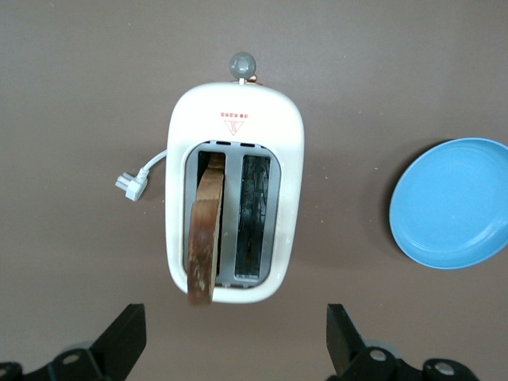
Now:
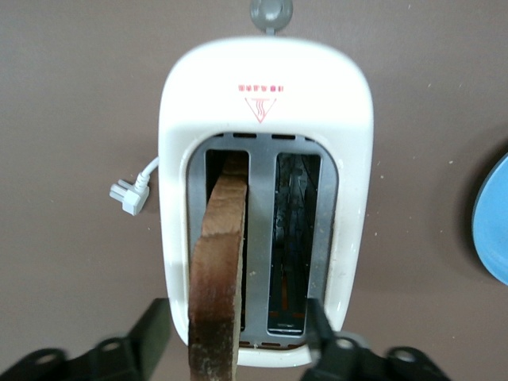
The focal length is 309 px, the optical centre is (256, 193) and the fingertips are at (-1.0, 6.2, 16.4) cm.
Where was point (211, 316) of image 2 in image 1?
[201, 241]
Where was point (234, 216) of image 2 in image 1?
[215, 190]
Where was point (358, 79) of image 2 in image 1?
[294, 114]
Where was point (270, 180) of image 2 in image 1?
[238, 172]
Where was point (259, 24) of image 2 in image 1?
[235, 74]
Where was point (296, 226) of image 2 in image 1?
[261, 212]
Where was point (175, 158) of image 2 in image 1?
[179, 155]
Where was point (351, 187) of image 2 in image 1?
[289, 178]
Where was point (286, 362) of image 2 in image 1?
[247, 298]
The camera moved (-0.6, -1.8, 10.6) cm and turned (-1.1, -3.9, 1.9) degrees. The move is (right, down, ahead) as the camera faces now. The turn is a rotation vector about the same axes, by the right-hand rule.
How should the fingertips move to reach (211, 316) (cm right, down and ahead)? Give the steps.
Same point in image 1: (201, 241)
Lens distortion: small
Corrected for the turn = (201, 241) rotated by (1.1, 3.9, -1.9) degrees = (224, 236)
Parallax in y = 236 - 316 = -80 px
Pixels from centre = 236 - 193 = 43 px
Depth = (focal length * move down - pixels from centre * move ahead) / parallax = (309 * (-1.8) - 43 * 10.6) / (-80) = (-556.2 - 455.8) / (-80) = -1012 / (-80) = 12.7 cm
Right of the camera = (x - centre x) * depth / focal length = (211 - 256) * 12.7 / 309 = -1.8 cm
Down from the camera = (y - centre y) * depth / focal length = (316 - 193) * 12.7 / 309 = 5.1 cm
Offset = (right, down, depth) - fingertips = (-1.8, 5.1, 12.7) - (-1.0, 6.2, 16.4) = (-0.8, -1.1, -3.7) cm
Would the fingertips close on that exact spot? maybe
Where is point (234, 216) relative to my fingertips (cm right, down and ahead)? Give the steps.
Same point in image 1: (215, 190)
Lens distortion: small
Corrected for the turn = (215, 190) rotated by (1.1, 3.9, -1.9) degrees = (236, 185)
Parallax in y = 185 - 216 = -31 px
Pixels from centre = 185 - 193 = -8 px
Depth = (focal length * move down - pixels from centre * move ahead) / parallax = (309 * (-1.8) - (-8) * 10.6) / (-31) = (-556.2 - (-84.8)) / (-31) = -471.4 / (-31) = 15.2 cm
Right of the camera = (x - centre x) * depth / focal length = (234 - 256) * 15.2 / 309 = -1.1 cm
Down from the camera = (y - centre y) * depth / focal length = (216 - 193) * 15.2 / 309 = 1.1 cm
Offset = (right, down, depth) - fingertips = (-1.1, 1.1, 15.2) - (-1.0, 6.2, 16.4) = (-0.1, -5.1, -1.2) cm
Would the fingertips close on that exact spot? no
